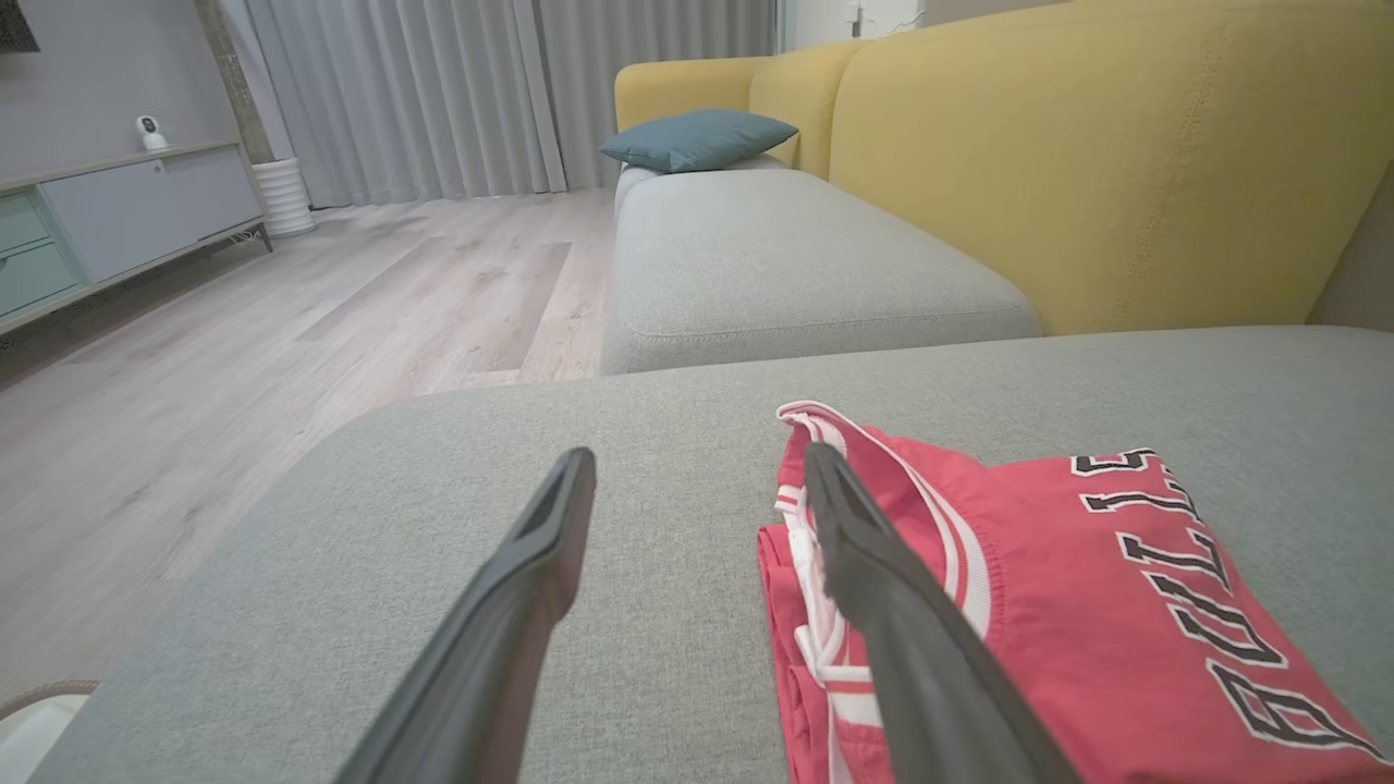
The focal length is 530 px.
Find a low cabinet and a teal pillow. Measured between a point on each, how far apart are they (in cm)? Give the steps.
Low cabinet: pixel (108, 218), depth: about 166.9 cm
Teal pillow: pixel (698, 138), depth: about 159.0 cm
Offset across the image: about 199.1 cm
Depth offset = 166.9 - 159.0 = 7.9 cm
Total distance = sqrt(offset across the image^2 + depth offset^2) = sqrt(199.1^2 + 7.9^2) = 199.3 cm
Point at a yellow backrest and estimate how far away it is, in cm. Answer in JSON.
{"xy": [1089, 164], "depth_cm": 61.8}
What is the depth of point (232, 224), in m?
2.245
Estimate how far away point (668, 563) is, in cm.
27.0
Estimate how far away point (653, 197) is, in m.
1.227
